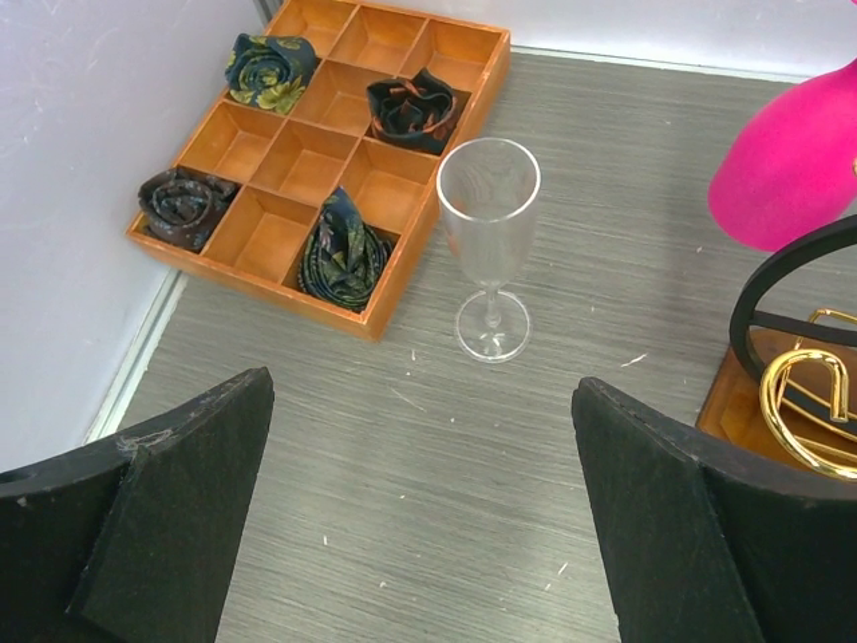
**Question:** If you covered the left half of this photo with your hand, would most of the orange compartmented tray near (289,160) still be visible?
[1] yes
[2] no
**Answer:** 2

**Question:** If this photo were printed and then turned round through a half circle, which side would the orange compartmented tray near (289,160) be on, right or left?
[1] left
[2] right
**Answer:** 2

